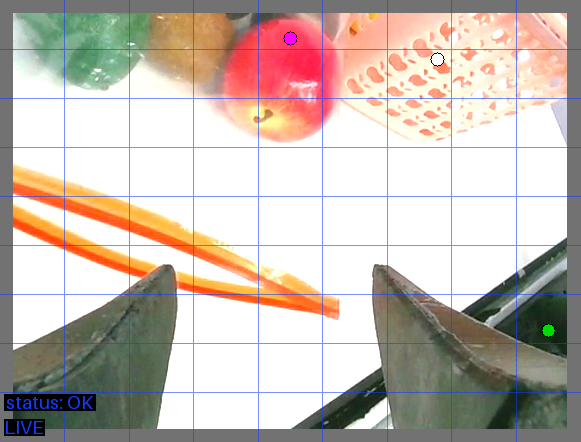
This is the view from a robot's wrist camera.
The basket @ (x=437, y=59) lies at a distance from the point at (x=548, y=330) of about 31.6 cm.
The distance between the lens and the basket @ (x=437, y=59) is 33.4 cm.
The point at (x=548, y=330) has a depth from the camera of 48.7 cm.
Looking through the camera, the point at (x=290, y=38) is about 29.1 cm away.
